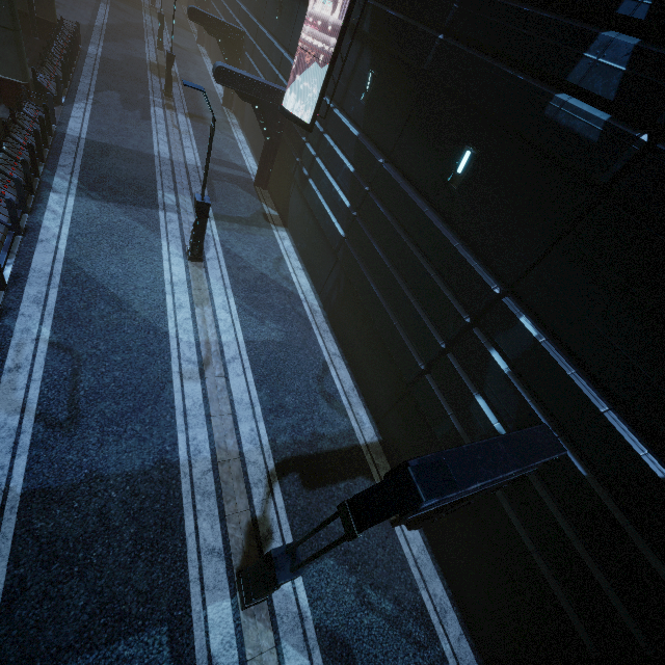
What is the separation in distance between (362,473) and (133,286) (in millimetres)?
9264

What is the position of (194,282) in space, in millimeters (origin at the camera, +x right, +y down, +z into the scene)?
(-4962, -1816, 11984)

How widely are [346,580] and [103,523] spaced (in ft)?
17.5

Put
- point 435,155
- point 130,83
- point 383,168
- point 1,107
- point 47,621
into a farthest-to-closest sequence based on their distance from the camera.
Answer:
point 130,83, point 1,107, point 383,168, point 435,155, point 47,621

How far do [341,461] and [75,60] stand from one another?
28031 mm

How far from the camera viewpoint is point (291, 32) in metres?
16.8

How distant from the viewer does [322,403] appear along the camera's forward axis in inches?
420

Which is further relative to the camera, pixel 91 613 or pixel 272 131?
pixel 272 131

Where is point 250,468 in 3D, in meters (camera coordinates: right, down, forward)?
(-2.08, 3.45, 8.47)

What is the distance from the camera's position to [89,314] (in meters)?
9.51

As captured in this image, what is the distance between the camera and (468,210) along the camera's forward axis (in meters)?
7.96

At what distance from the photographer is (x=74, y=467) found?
7.02 m

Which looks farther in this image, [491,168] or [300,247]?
[300,247]

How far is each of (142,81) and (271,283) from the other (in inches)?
801

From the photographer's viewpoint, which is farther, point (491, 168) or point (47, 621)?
point (491, 168)

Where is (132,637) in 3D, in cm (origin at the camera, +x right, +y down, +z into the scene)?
(-346, 528, 575)

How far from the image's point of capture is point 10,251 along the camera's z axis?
9.80 meters

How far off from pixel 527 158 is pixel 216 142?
19.8 meters

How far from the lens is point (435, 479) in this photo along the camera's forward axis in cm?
353

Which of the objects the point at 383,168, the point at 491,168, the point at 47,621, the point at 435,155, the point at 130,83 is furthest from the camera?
the point at 130,83

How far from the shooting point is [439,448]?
870 centimetres

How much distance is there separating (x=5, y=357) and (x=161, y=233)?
6938mm

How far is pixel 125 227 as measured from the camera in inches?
491
